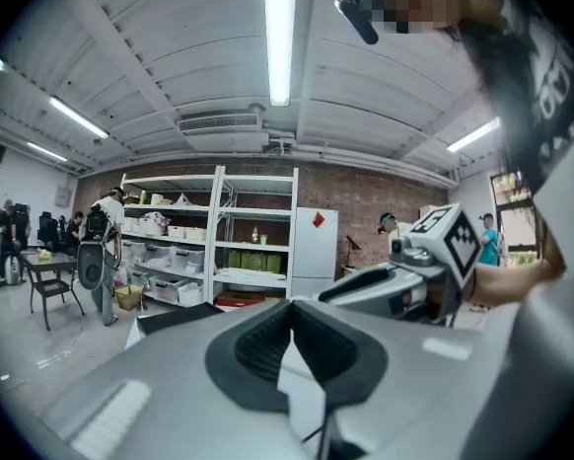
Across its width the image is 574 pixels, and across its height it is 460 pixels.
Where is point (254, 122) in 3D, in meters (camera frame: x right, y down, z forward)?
(-0.441, -1.472, 1.755)

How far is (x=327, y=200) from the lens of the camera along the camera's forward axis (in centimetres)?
246.1

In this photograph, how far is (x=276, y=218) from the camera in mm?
2247

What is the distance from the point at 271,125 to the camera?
6.931ft

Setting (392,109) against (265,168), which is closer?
(392,109)

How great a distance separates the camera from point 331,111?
5.605 ft

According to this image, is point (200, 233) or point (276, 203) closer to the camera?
point (200, 233)

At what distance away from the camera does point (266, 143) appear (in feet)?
6.97

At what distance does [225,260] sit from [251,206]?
956 millimetres

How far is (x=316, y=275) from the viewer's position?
176.4 cm

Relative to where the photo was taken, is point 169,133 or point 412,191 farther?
point 412,191

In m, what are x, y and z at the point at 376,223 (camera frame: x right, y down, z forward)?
(1.614, -0.111, 2.460)

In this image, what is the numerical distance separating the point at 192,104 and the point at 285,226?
2.20 metres

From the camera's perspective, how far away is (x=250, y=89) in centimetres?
141.5

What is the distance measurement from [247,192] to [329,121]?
1748 mm

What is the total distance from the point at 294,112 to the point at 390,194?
225.9cm

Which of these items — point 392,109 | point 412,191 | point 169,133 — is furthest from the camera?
point 412,191

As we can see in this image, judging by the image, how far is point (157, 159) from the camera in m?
2.38

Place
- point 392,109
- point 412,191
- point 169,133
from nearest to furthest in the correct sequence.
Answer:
point 392,109
point 169,133
point 412,191

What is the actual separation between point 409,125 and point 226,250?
350.3 cm

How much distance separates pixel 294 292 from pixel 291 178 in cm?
142.1

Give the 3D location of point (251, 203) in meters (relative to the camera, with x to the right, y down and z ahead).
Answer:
(-0.580, -0.434, 2.407)

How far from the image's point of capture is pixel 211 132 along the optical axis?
1895mm
